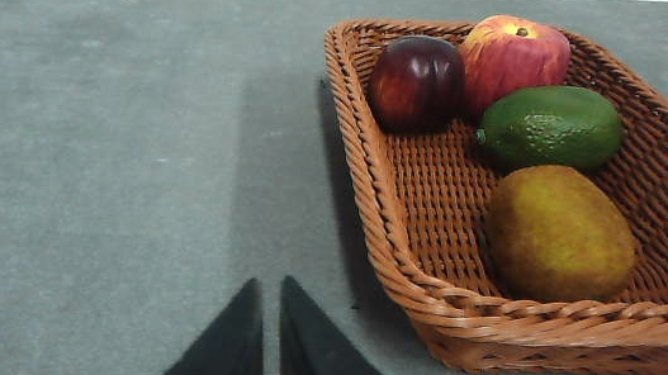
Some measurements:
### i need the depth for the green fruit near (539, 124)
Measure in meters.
0.328 m

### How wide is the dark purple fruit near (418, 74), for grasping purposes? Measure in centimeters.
6.0 cm

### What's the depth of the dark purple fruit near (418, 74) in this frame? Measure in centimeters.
36.5 cm

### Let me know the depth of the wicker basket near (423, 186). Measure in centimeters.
34.4 cm

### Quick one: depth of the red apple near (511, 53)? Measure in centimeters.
36.6 cm

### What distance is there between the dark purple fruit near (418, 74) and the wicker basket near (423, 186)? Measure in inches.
2.9 in

